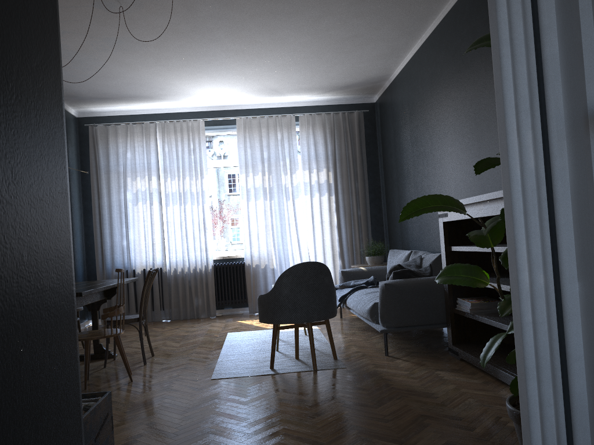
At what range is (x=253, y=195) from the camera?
7.26 metres

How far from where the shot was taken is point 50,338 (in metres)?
1.58

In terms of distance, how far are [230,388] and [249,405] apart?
1.41 feet

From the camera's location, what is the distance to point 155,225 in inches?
283

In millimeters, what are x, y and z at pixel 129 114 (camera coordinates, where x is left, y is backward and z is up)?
(2393, -7330, 1659)

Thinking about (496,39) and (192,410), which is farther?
(192,410)

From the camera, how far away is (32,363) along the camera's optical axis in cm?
145

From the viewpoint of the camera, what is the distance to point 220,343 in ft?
16.9

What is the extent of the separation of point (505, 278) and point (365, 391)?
1.24 metres

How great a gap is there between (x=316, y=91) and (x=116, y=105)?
9.00 feet

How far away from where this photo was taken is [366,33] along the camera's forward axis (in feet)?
16.9

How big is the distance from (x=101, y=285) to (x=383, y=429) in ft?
8.24

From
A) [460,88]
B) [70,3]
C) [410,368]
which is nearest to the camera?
[410,368]

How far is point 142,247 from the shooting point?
7.17 m

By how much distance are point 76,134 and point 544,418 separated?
7553 millimetres

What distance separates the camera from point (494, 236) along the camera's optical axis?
5.95ft

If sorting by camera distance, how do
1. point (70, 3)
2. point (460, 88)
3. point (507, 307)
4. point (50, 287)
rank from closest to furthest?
point (50, 287), point (507, 307), point (70, 3), point (460, 88)

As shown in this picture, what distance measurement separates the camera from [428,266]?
447 centimetres

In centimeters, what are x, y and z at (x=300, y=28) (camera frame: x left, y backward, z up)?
(-4, -491, 194)

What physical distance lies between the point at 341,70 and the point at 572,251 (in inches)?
231

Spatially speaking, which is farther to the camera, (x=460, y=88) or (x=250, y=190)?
(x=250, y=190)

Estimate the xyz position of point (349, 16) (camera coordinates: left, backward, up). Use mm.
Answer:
(-483, -4728, 1971)

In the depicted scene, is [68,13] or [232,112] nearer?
[68,13]
